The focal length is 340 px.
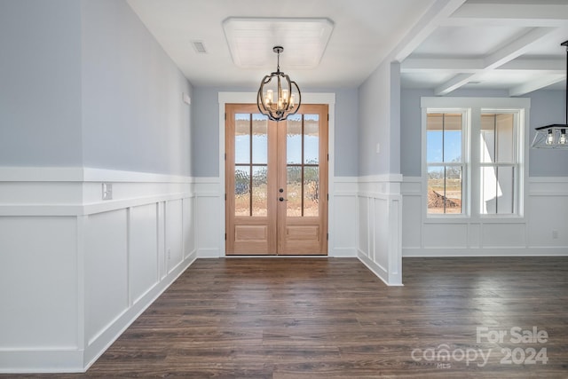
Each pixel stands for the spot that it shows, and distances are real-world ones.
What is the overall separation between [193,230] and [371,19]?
3.52m

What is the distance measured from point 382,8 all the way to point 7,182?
114 inches

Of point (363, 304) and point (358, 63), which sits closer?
point (363, 304)

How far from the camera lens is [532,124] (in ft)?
17.4

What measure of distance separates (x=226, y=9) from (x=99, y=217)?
192cm

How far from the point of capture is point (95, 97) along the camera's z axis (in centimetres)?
216

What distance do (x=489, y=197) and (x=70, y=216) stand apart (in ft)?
18.6

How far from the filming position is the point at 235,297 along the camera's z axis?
331 cm

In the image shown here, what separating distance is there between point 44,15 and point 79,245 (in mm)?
1321

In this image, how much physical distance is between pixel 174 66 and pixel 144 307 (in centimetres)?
271

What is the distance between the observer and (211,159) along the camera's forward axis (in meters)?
5.16

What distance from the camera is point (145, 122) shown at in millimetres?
3094

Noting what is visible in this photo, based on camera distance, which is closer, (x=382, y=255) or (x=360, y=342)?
(x=360, y=342)

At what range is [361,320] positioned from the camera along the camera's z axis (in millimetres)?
2750

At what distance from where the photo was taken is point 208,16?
2951 millimetres

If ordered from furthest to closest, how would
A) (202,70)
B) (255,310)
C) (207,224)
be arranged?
(207,224) → (202,70) → (255,310)

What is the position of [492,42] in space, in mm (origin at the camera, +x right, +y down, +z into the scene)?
(2178, -1542, 3602)

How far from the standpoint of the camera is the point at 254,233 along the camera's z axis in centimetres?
521

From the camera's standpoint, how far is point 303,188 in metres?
5.23

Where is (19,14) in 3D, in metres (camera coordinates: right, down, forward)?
(-1.49, -0.98, 1.94)

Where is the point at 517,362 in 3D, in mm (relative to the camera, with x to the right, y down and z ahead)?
(1451, 1073, 2135)

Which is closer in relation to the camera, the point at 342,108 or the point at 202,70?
the point at 202,70

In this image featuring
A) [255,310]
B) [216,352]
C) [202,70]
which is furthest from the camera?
[202,70]
